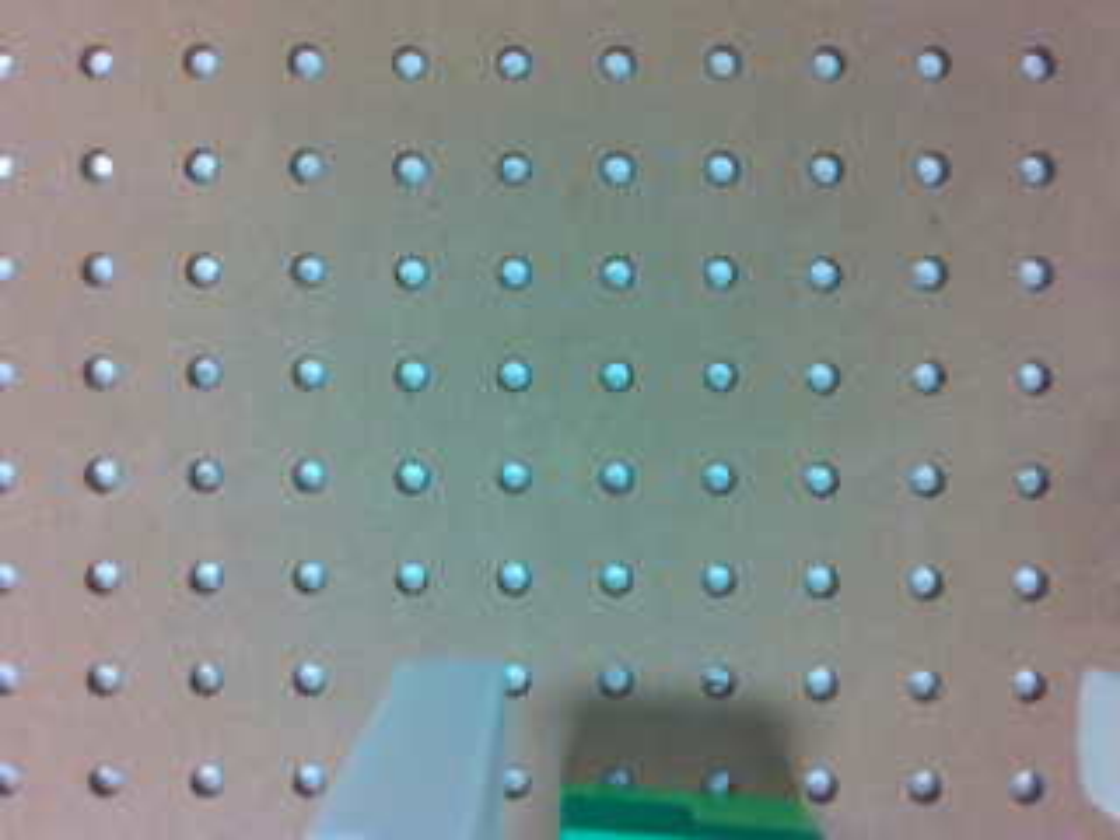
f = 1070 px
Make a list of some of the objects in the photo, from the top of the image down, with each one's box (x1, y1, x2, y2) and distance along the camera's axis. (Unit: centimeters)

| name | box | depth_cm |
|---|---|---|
| white plastic object | [602, 46, 634, 80] | 26.1 |
| white plastic object | [392, 46, 427, 80] | 26.1 |
| white plastic object | [707, 46, 738, 80] | 26.1 |
| white plastic object | [290, 46, 322, 77] | 26.1 |
| white plastic object | [812, 46, 847, 80] | 26.1 |
| white plastic object | [704, 150, 738, 186] | 26.2 |
| white plastic object | [396, 154, 427, 186] | 26.2 |
| white plastic object | [497, 154, 532, 186] | 26.2 |
| white plastic object | [602, 256, 634, 290] | 26.3 |
| white plastic object | [189, 357, 220, 388] | 26.4 |
| white plastic object | [497, 360, 532, 392] | 26.4 |
| white plastic object | [805, 360, 840, 396] | 26.4 |
| white plastic object | [396, 360, 430, 392] | 26.4 |
| white plastic object | [602, 462, 634, 494] | 26.4 |
| white plastic object | [497, 462, 532, 494] | 26.4 |
| white plastic object | [189, 560, 224, 595] | 26.5 |
| white plastic object | [704, 564, 735, 595] | 26.6 |
| white plastic object | [805, 567, 840, 598] | 26.6 |

